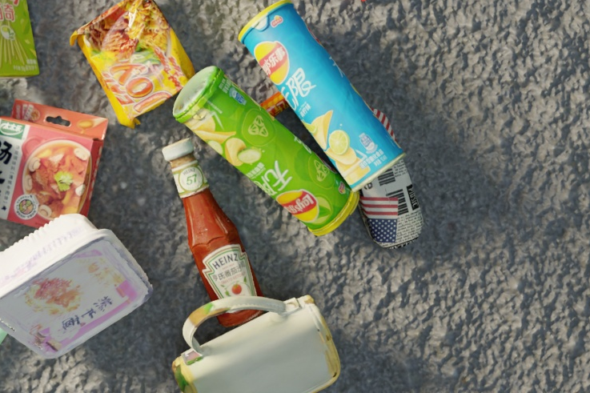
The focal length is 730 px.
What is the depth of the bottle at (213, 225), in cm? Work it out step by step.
Edges: (172, 143), (246, 322)
Actual span parallel to the image plane ≈ 21.2 cm
Span in the image = sqrt((246 - 172)^2 + (322 - 143)^2) = 194 px
Depth = focal length * actual span / span in the image = 730 * 21.2 / 194 = 79.8 cm
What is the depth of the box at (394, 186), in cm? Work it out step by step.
Edges: (373, 108), (415, 238)
Actual span parallel to the image plane ≈ 15.6 cm
Span in the image = sqrt((415 - 373)^2 + (238 - 108)^2) = 137 px
Depth = focal length * actual span / span in the image = 730 * 15.6 / 137 = 83.1 cm
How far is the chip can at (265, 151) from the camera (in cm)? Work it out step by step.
Edges: (186, 84), (342, 222)
Actual span parallel to the image plane ≈ 22.4 cm
Span in the image = sqrt((342 - 186)^2 + (222 - 84)^2) = 208 px
Depth = focal length * actual span / span in the image = 730 * 22.4 / 208 = 78.6 cm
